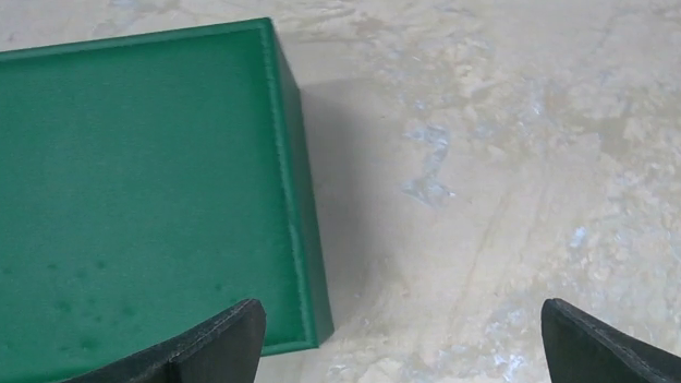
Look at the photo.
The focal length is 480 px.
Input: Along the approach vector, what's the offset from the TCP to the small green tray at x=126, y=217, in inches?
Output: 3.1 in
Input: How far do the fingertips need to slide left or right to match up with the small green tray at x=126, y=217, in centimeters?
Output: left: 13.6 cm
